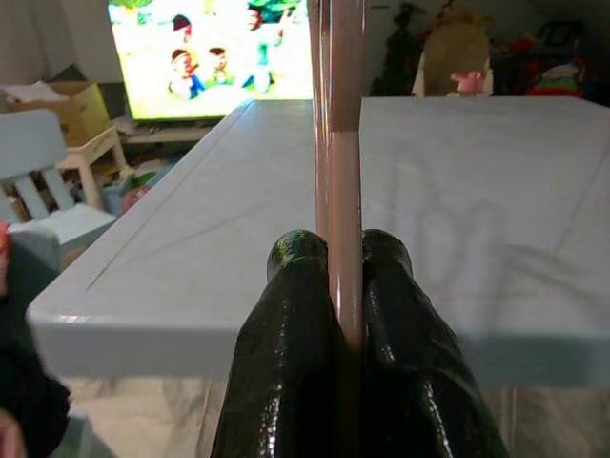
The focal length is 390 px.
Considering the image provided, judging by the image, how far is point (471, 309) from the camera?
0.768 ft

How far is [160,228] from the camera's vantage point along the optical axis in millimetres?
329

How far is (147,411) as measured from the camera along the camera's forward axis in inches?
40.07

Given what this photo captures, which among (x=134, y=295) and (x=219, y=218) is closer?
(x=134, y=295)

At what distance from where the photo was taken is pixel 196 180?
0.431 m

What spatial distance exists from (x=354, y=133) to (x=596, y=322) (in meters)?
0.226

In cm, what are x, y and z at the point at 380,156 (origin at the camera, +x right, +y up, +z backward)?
(9.5, 9.3, -50.0)

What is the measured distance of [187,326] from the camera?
223mm

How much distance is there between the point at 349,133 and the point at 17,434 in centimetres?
49.0

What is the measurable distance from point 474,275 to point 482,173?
21.7 centimetres

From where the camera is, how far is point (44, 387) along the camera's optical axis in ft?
1.550

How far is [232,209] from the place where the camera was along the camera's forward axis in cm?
36.1

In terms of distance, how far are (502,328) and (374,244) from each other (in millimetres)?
177

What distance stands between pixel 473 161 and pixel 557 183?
9.7 cm

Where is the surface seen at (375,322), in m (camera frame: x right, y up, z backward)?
(0.011, -0.015, -0.062)

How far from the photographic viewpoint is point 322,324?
0.062m

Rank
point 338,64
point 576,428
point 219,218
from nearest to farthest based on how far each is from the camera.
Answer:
1. point 338,64
2. point 219,218
3. point 576,428

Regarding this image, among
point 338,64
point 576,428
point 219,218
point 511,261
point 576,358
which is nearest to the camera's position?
point 338,64

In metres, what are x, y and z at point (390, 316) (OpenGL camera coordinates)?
(0.013, -0.014, -0.062)

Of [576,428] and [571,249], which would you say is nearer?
[571,249]

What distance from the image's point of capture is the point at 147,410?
1.018 m

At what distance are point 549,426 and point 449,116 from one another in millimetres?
815

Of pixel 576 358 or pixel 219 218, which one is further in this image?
pixel 219 218
